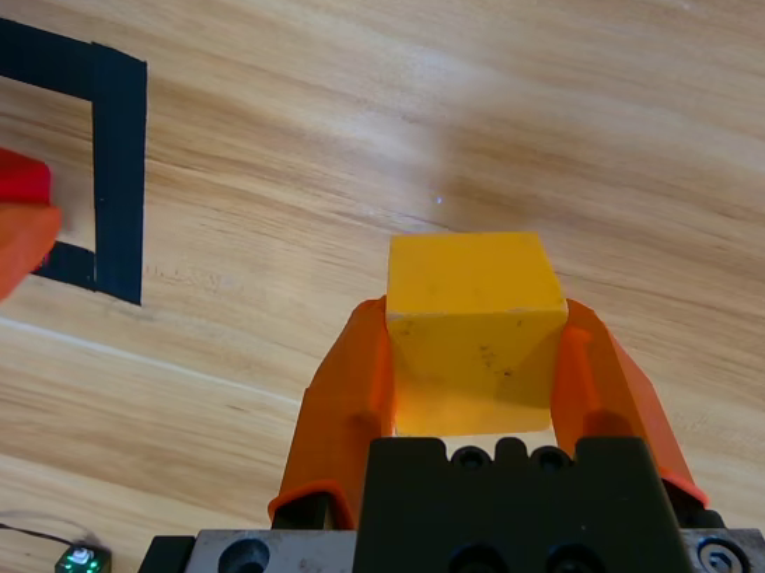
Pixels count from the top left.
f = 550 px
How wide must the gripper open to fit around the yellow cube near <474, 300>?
3.9 cm
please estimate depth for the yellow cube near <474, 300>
12.6 cm
